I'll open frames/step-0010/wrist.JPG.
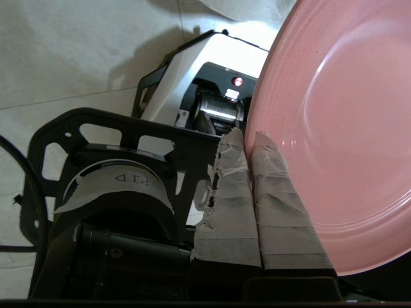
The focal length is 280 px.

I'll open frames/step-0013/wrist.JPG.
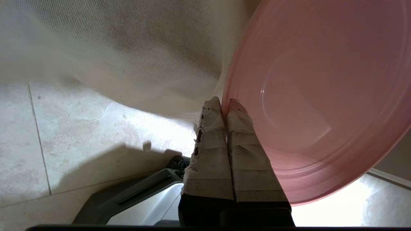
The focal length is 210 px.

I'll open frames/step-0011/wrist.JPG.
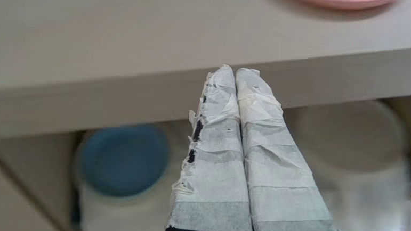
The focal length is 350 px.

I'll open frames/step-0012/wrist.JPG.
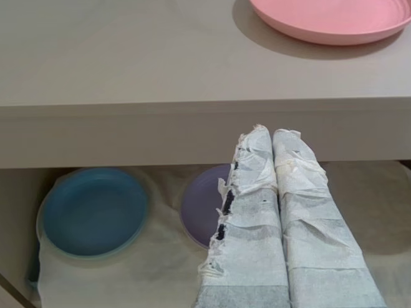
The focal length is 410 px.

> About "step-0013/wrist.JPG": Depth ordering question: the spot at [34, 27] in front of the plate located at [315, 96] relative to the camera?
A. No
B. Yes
B
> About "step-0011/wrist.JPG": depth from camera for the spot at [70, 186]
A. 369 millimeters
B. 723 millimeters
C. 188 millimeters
B
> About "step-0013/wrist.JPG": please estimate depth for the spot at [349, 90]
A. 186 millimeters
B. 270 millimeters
A
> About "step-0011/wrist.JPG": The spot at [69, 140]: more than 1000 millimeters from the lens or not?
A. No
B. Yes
A
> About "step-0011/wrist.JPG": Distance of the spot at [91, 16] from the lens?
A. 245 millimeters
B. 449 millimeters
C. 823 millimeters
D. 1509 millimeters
B
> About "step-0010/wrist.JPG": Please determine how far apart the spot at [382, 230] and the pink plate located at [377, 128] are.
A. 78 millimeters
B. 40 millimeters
A
